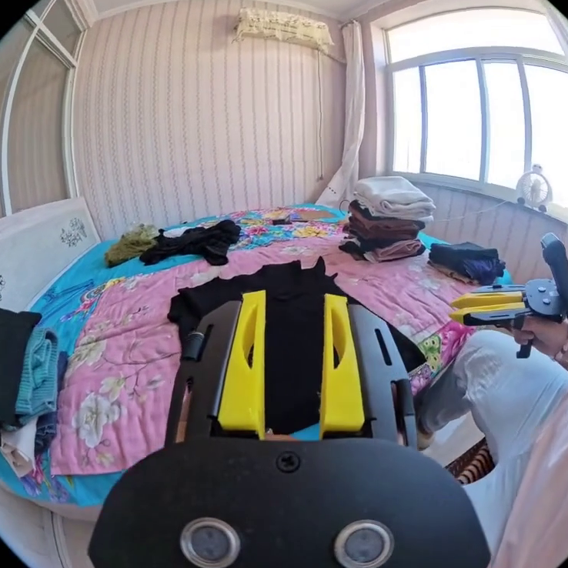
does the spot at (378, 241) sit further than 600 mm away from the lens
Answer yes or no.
Yes.
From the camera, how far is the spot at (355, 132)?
216.1 cm.
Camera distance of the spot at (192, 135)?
191.7 cm.
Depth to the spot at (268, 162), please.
235.7 cm.
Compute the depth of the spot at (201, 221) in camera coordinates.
215.6 cm.
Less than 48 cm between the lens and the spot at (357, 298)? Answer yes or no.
No.
